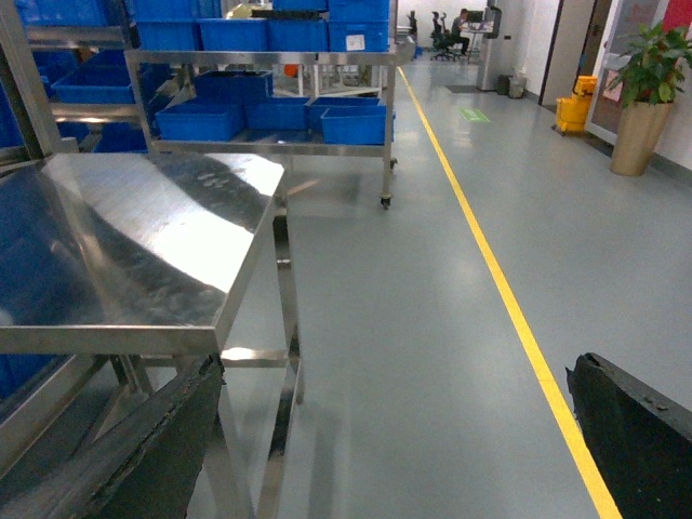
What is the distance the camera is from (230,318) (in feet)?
1.615

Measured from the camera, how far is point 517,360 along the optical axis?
5.073 feet

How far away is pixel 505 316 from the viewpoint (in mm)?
1774

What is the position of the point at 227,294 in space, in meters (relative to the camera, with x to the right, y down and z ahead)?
(-0.144, 0.029, 0.497)

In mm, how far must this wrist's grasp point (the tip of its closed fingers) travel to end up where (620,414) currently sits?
46

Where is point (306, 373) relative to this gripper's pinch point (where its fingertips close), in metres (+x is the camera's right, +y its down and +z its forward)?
(-0.170, 0.335, 1.391)

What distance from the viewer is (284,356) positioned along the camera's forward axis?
127.6 cm

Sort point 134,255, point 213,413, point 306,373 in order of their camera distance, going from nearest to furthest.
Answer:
point 213,413, point 134,255, point 306,373

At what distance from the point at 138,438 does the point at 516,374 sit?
1570 mm

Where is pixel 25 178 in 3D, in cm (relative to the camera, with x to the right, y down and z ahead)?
(-64.2, -17.8, 84.6)

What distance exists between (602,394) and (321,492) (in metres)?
1.179

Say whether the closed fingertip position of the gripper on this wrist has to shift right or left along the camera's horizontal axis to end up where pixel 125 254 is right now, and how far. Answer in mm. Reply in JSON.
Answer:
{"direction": "left", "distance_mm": 314}

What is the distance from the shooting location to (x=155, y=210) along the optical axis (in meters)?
0.713

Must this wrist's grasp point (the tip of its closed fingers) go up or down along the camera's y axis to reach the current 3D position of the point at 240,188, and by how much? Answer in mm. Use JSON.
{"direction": "up", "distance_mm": 172}

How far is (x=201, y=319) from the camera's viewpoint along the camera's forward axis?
45.6 cm

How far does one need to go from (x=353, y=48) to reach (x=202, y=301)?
2.354m

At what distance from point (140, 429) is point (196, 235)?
59.8cm

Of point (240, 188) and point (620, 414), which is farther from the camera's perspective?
point (240, 188)

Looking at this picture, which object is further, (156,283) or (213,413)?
(156,283)

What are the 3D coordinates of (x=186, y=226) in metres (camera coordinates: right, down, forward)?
(-0.253, -0.065, 0.657)

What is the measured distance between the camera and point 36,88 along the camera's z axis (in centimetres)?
92.6

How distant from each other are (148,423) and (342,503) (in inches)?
45.98

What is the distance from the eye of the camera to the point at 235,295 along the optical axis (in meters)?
0.519

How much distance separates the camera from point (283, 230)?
3.299ft

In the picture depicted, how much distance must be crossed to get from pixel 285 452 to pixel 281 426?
68 millimetres

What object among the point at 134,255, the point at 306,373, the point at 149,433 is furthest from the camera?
the point at 306,373

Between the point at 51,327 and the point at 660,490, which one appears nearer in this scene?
the point at 660,490
